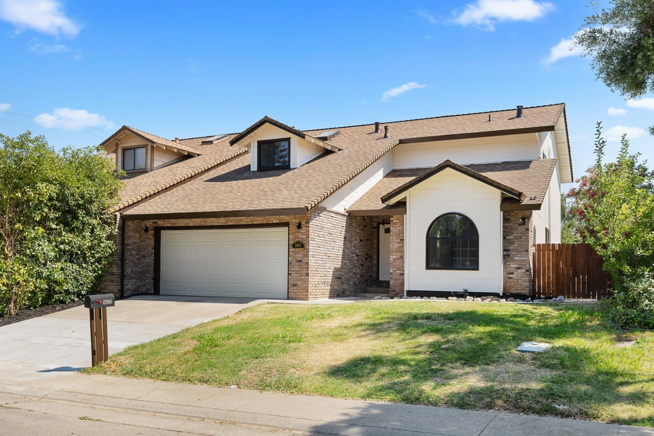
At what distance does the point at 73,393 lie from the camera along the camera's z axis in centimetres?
767

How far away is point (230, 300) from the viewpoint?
15914 millimetres

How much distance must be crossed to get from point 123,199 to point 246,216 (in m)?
4.88

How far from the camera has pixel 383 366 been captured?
784 cm

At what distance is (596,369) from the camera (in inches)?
280

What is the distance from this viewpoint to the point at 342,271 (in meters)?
17.5

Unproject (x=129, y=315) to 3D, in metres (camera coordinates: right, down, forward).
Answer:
(-5.08, 2.52, 13.62)

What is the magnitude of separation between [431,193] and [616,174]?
5.93 meters

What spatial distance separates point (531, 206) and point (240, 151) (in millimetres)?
13278

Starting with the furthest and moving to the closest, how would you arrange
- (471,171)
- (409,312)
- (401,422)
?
(471,171), (409,312), (401,422)

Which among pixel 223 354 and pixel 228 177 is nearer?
pixel 223 354

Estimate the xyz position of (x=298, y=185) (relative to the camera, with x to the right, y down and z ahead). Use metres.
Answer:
(-0.94, -1.06, 17.06)

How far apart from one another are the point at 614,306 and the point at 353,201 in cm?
958

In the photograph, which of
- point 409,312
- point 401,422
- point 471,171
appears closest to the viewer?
point 401,422

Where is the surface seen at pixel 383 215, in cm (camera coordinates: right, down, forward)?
(186, -9, 1756)

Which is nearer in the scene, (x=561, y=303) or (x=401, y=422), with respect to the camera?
(x=401, y=422)

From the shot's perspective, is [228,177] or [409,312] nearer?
[409,312]

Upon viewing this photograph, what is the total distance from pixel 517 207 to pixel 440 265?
2.86 meters

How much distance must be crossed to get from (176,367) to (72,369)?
199 centimetres

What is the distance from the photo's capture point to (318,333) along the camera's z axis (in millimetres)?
9742

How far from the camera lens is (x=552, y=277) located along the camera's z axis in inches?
621

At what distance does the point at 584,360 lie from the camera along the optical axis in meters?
7.47

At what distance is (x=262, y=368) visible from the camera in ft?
26.7
